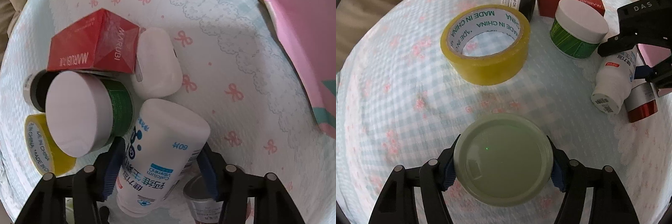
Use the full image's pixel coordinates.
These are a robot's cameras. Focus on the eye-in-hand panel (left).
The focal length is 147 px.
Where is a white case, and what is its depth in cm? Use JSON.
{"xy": [155, 63], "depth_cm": 11.9}
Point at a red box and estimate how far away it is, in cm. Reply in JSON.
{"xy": [96, 46], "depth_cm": 8.5}
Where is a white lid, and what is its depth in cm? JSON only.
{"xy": [86, 116], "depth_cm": 9.4}
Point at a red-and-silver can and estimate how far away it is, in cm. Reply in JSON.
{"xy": [203, 202], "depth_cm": 8.5}
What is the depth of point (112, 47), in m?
0.098
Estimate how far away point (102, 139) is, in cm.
10.2
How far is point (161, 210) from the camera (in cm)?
14.0
